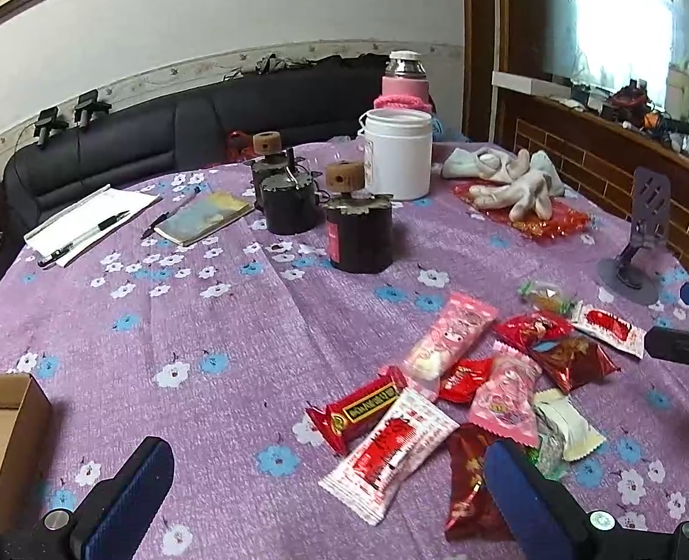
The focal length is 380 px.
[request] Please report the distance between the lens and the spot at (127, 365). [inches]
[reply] 9.7 in
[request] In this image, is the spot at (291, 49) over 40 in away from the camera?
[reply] Yep
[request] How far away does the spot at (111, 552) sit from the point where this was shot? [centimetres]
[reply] 5.2 cm
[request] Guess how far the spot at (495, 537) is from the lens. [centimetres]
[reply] 14.5 cm
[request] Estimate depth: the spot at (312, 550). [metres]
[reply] 0.146 m
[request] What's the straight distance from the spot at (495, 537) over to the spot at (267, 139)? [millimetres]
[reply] 440 mm
